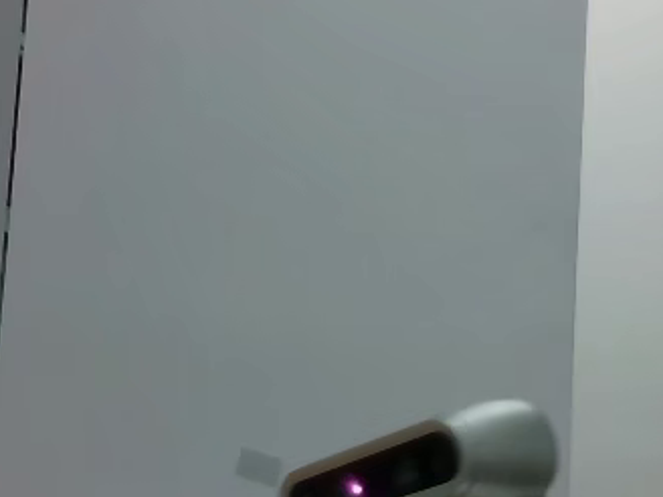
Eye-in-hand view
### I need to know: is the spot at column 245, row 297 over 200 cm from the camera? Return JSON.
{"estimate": false}

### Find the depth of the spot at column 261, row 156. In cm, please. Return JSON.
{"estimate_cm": 89}

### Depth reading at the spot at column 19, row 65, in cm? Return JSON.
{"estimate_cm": 91}

